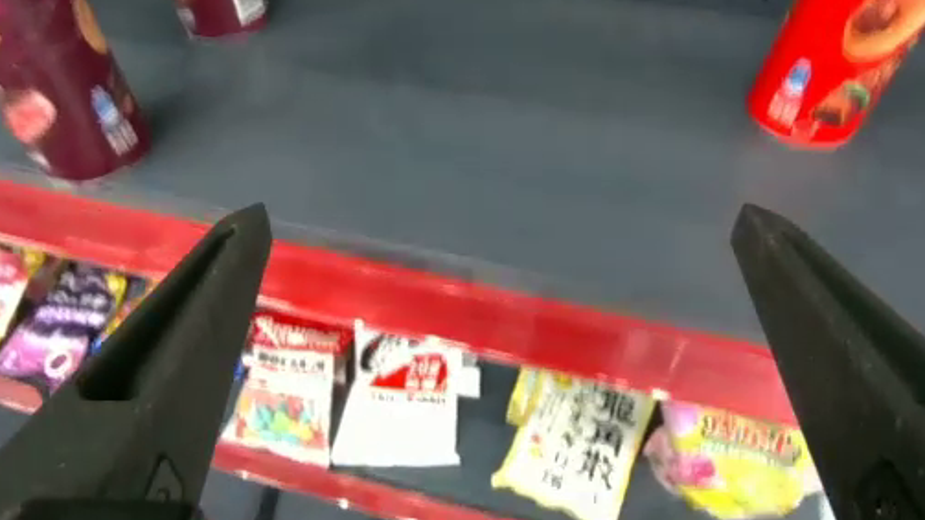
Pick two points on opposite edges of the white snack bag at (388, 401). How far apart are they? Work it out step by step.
Actual size ≈ 12.2 cm
Opposite edges: (350, 394), (457, 414)
Size in pixels = √((457 - 350)² + (414 - 394)²) = 109 px
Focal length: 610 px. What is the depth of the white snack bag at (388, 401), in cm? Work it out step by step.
Distance from the camera = focal length · actual size / size in pixels = 610 · 12.2 / 109 = 68.3 cm
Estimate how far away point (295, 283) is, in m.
0.324
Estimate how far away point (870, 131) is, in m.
0.377
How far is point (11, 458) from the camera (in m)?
0.070
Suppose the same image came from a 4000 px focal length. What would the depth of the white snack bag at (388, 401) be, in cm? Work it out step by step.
Distance from the camera = focal length · actual size / size in pixels = 4000 · 12.2 / 109 = 447.7 cm
